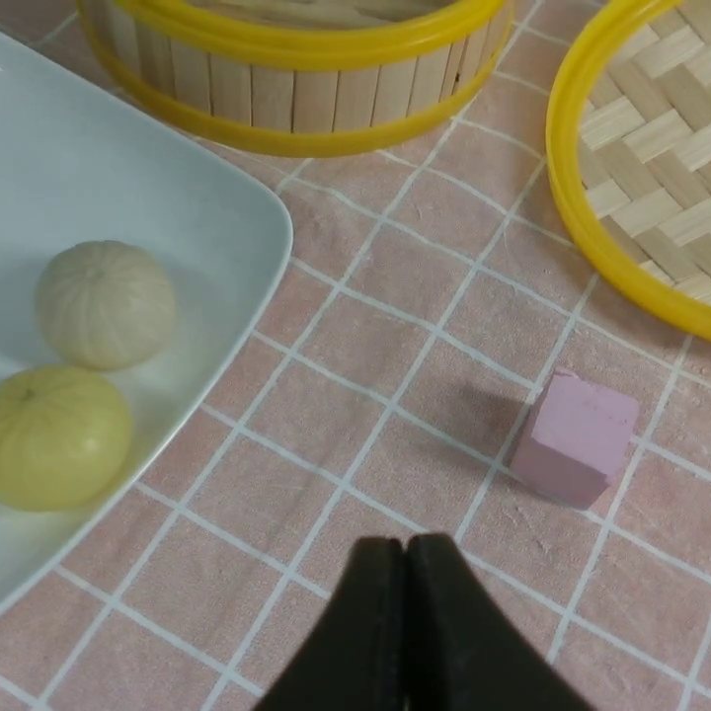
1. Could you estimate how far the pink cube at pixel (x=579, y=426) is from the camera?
It's about 32.8 centimetres away.
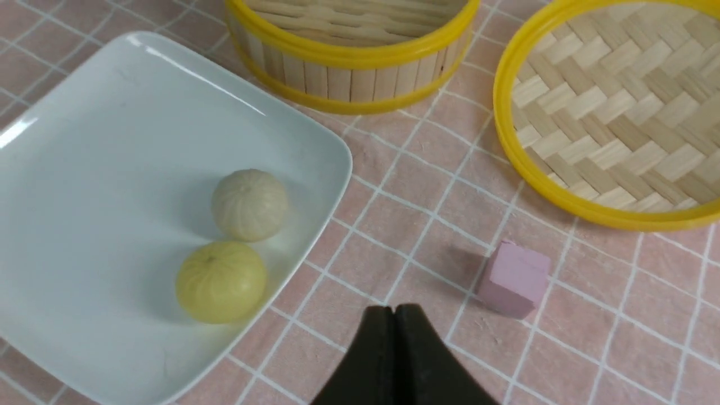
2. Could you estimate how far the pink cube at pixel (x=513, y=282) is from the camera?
It's about 32.8 centimetres away.
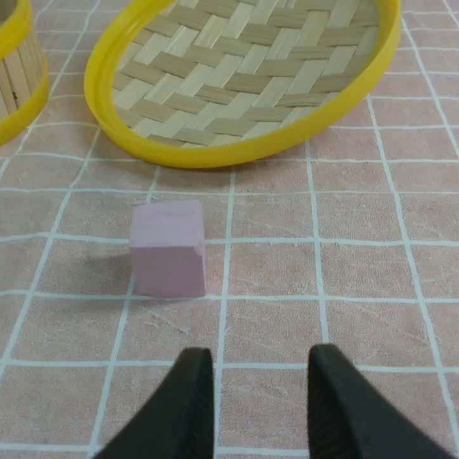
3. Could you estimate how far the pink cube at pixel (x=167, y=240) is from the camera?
It's about 26.4 centimetres away.
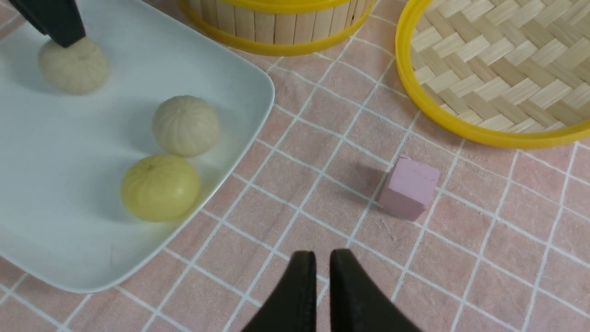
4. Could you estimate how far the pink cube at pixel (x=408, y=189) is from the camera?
It's about 31.9 centimetres away.
